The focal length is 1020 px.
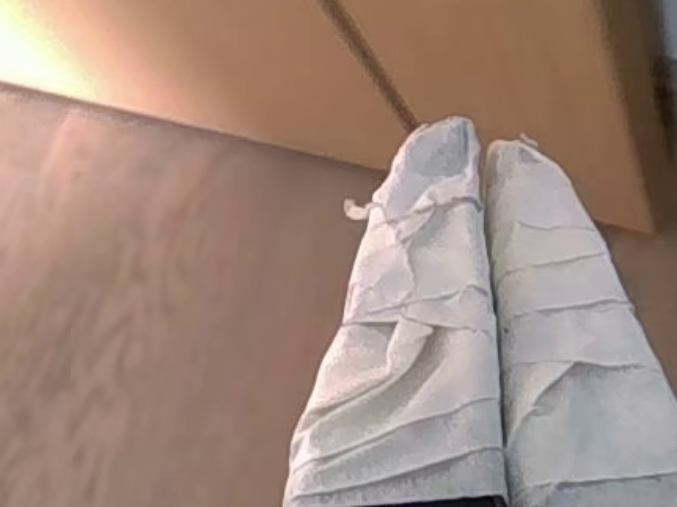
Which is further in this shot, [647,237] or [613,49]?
[647,237]

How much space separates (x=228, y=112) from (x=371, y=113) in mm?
163

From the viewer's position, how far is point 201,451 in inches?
32.37

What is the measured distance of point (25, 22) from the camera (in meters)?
0.826

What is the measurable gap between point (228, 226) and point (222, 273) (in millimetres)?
43

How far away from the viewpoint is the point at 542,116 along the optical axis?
1.966ft

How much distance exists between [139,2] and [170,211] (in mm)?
268

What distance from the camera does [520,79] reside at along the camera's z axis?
56.5 centimetres

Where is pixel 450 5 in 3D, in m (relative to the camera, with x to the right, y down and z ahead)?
(0.056, -0.127, 0.519)

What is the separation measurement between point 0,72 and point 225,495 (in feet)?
1.552

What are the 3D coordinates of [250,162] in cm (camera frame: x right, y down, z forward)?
(-7.7, -8.1, 90.6)

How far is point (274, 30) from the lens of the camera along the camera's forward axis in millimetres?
640

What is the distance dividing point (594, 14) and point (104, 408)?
559 mm

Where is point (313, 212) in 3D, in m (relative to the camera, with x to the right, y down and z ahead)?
(-0.021, -0.035, 0.863)

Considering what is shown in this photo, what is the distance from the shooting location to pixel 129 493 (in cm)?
83.3

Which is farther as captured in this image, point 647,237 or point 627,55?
point 647,237

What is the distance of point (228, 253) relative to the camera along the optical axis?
879mm

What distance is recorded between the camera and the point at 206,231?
89.5cm

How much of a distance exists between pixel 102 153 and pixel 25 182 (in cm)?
8.4

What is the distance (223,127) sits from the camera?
87.2cm
